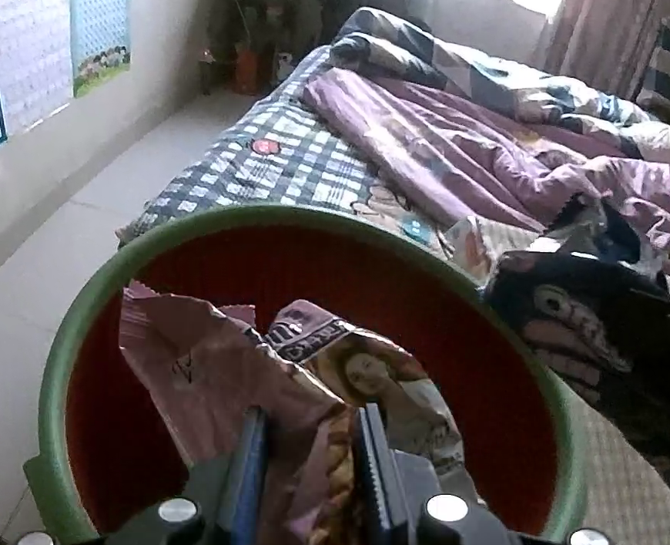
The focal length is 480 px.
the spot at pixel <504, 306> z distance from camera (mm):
144
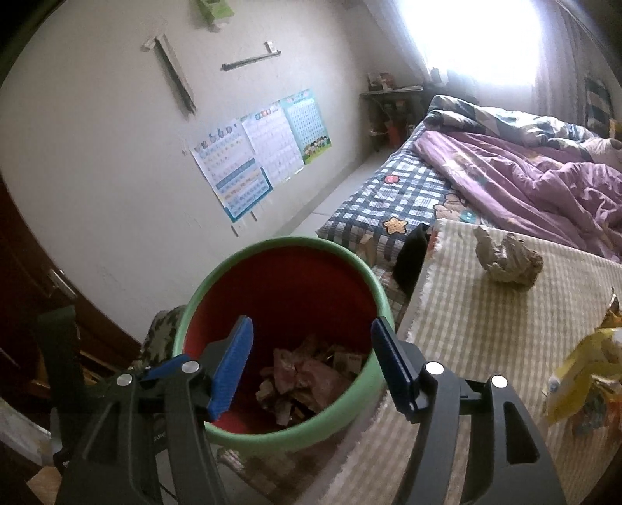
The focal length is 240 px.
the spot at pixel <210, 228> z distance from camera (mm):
1359
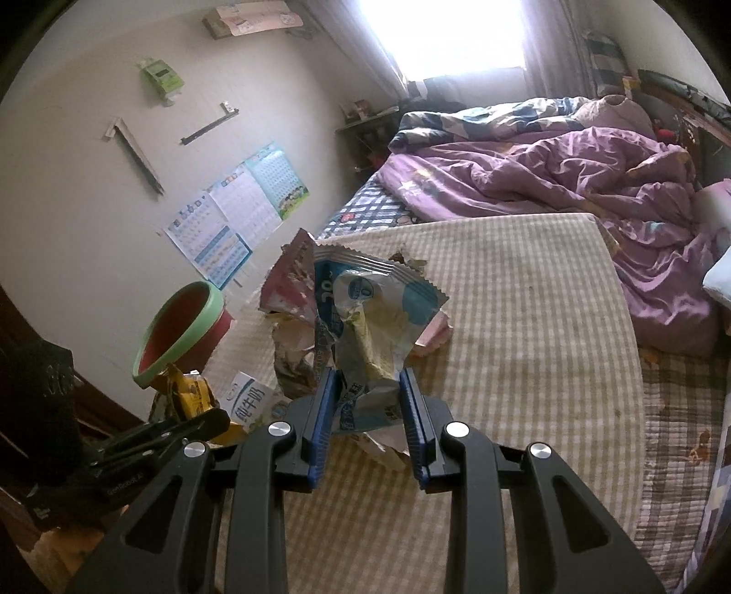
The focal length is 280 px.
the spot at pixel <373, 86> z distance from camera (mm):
2181
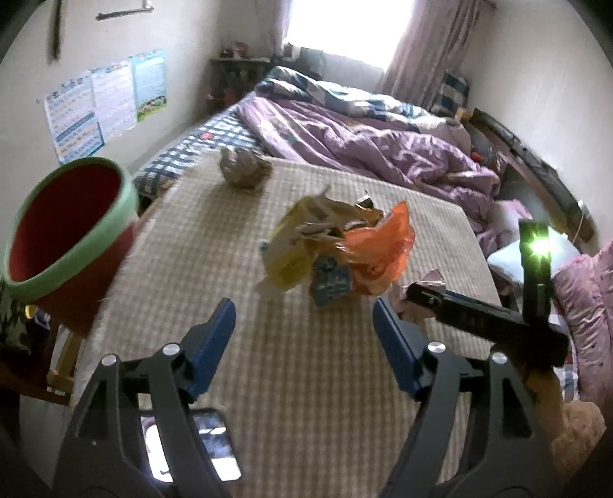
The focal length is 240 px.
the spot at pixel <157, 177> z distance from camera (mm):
779
